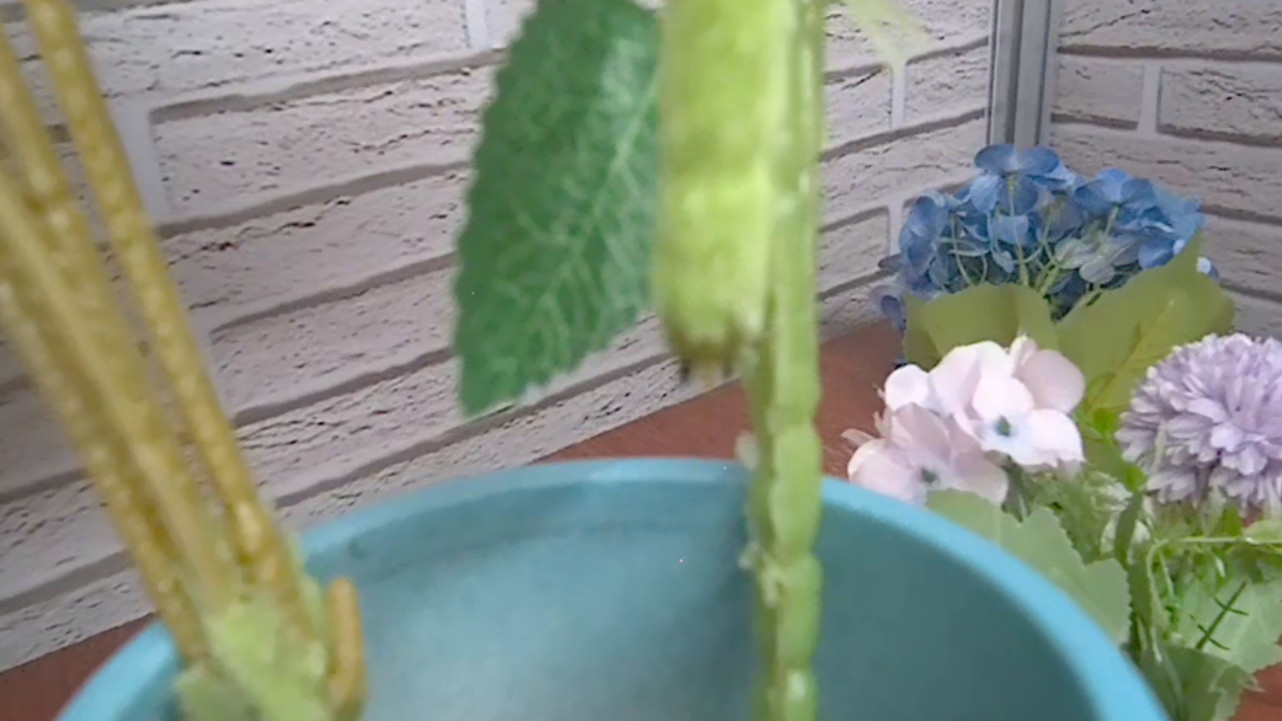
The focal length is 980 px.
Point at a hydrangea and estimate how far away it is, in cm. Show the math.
Position in the image: (1039, 226)
Opposite edges: (899, 237), (1201, 220)
Apparent size = √((1201 - 899)² + (237 - 220)²) = 302 px
Actual size ≈ 16.2 cm
Distance from the camera = focal length × actual size / apparent size = 980 × 16.2 / 302 = 52.6 cm
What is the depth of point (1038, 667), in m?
0.079
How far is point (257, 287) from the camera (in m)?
0.477
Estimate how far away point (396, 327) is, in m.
0.522
